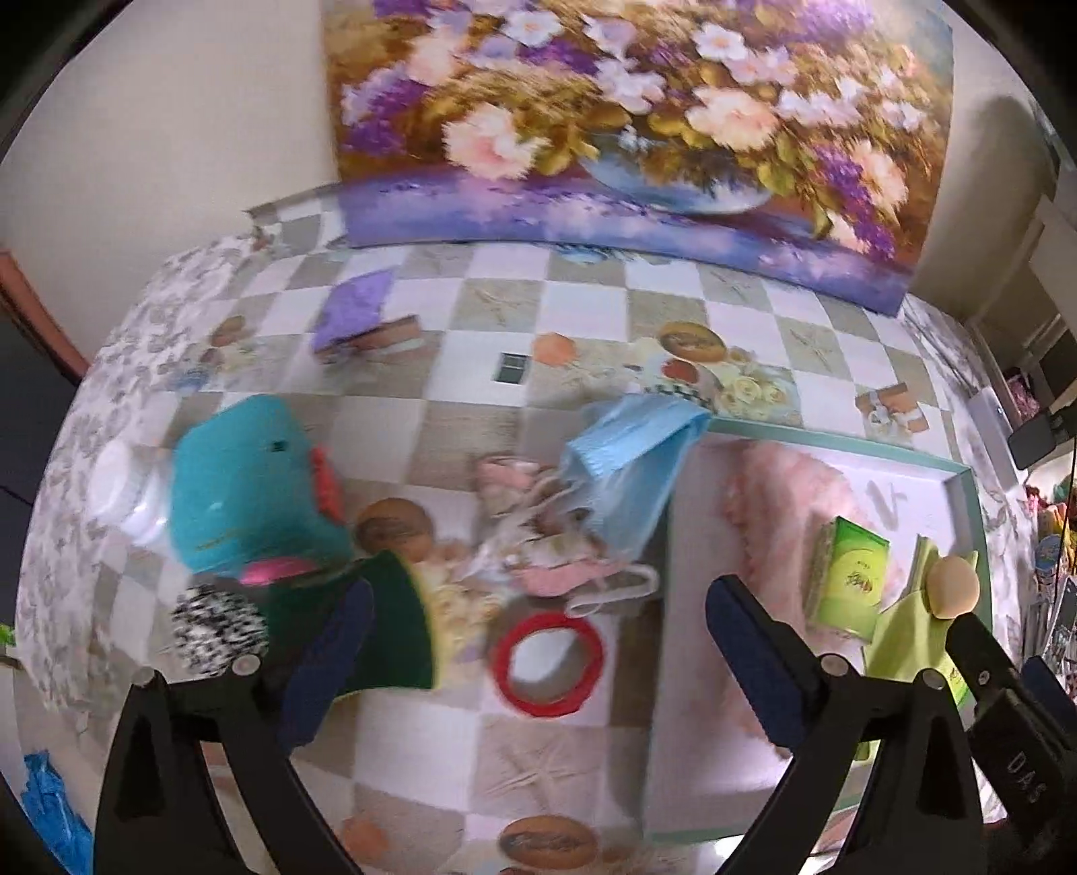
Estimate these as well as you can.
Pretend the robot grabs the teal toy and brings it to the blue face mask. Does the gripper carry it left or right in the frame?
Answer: right
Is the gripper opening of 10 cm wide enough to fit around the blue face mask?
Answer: Yes
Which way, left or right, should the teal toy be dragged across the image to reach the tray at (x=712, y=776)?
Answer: right
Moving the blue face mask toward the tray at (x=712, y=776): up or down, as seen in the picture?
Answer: down
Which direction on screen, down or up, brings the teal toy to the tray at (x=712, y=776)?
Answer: down
